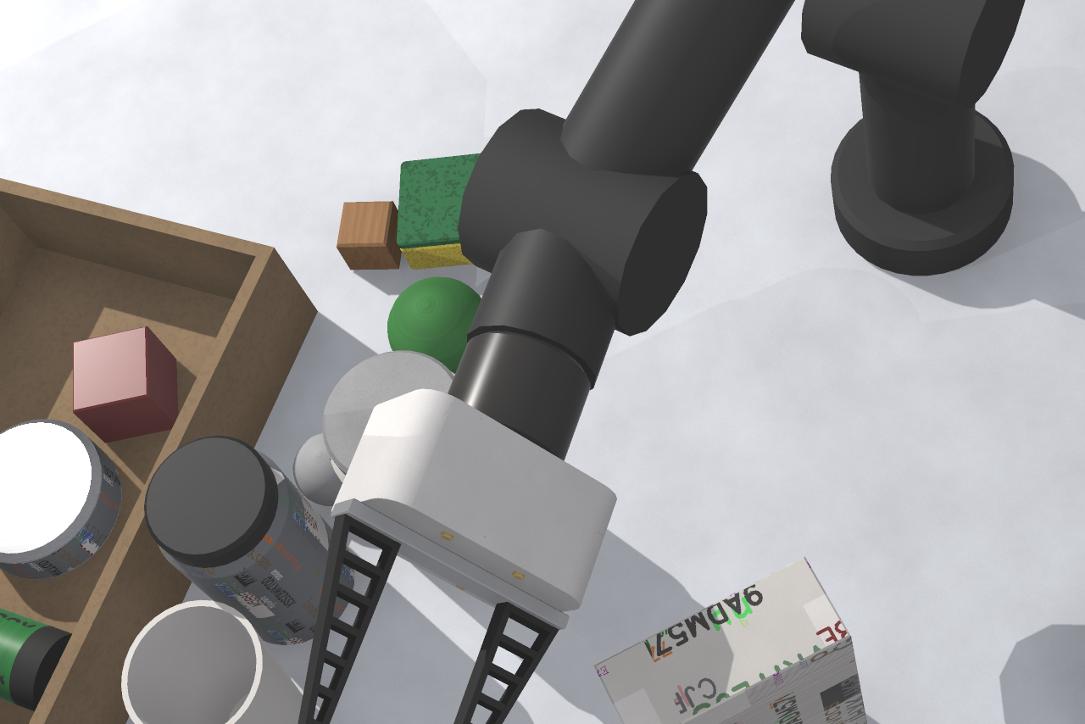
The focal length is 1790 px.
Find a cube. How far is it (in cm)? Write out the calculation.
Position in the image: (125, 384)
Edge pixels: (113, 333), (135, 436)
Size in pixels = sqrt((135 - 113)^2 + (436 - 333)^2) = 105 px
Real size ≈ 6.0 cm
Depth = focal length * real size / size in pixels = 1790 * 6.0 / 105 = 102.3 cm
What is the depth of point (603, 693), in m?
0.90
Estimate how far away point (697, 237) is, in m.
0.77
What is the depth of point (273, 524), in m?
0.85
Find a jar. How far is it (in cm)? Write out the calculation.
Position in the image: (243, 535)
Edge pixels: (202, 590), (293, 486)
Size in pixels = sqrt((293 - 202)^2 + (590 - 486)^2) = 138 px
Real size ≈ 6.6 cm
Depth = focal length * real size / size in pixels = 1790 * 6.6 / 138 = 85.6 cm
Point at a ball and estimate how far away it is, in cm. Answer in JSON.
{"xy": [433, 319], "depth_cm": 95.1}
